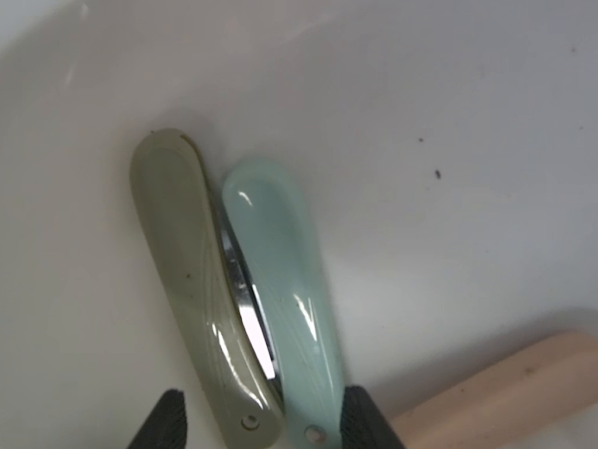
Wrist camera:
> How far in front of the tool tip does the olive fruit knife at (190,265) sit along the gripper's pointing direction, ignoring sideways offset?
approx. 1.0 in
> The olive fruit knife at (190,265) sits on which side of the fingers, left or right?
left
